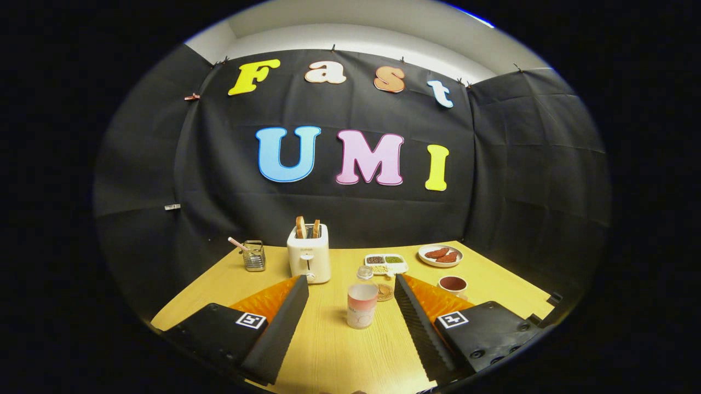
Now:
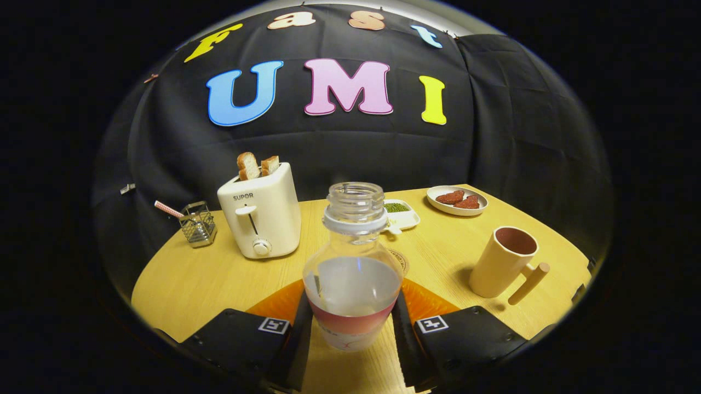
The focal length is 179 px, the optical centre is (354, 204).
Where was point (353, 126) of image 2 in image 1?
[371, 195]
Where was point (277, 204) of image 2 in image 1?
[324, 256]
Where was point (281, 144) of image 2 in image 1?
[315, 203]
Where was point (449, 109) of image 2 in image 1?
[450, 175]
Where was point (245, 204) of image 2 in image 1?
[306, 253]
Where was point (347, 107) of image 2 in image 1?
[367, 179]
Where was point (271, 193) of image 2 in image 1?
[322, 250]
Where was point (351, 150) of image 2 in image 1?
[367, 212]
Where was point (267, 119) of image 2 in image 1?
[306, 181]
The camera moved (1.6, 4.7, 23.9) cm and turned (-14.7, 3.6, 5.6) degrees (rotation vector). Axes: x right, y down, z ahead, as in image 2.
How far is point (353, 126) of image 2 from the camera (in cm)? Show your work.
In image 1: (371, 195)
Lens distortion: too large to triangulate
Depth ≈ 60.7 cm
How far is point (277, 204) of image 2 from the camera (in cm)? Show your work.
In image 1: (324, 256)
Lens distortion: too large to triangulate
Depth ≈ 26.7 cm
